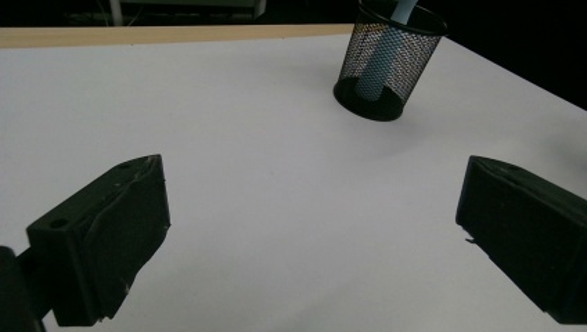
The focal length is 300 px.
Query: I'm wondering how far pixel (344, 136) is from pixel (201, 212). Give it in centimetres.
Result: approx. 15.6 centimetres
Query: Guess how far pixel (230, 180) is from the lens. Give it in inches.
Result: approx. 8.6 inches
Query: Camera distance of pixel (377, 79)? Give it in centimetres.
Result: approx. 29.3 centimetres
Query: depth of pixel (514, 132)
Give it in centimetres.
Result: approx. 37.5 centimetres
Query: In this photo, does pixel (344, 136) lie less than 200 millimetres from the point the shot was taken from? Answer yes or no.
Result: no
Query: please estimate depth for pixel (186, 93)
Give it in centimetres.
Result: approx. 28.6 centimetres
